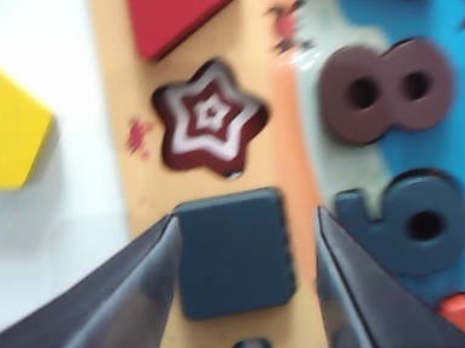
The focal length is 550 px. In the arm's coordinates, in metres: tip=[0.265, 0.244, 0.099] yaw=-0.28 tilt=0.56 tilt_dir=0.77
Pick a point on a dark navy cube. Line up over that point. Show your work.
Dark navy cube: pixel (237, 263)
Going straight down, the gripper lands at: (226, 217)
Offset right in the picture: about 0.006 m
Offset up in the picture: about -0.013 m
Picture right, in the arm's axes = (cos(yaw), sin(yaw)) = (cos(-0.28), sin(-0.28)) = (0.961, -0.276)
Picture up, in the arm's axes = (-sin(yaw), cos(yaw)) = (0.276, 0.961)
Move = offset right * picture right + offset up * picture up = 0.006 * (0.961, -0.276) + (-0.013) * (0.276, 0.961) = (0.002, -0.014) m
Target = tip + move = (0.265, 0.244) + (0.002, -0.014) = (0.267, 0.230) m
Length of the move = sqrt(0.002^2 + (-0.014)^2) = 0.014 m
Lined up before the move (within 0.02 m)? 0.014 < 0.02, so yes
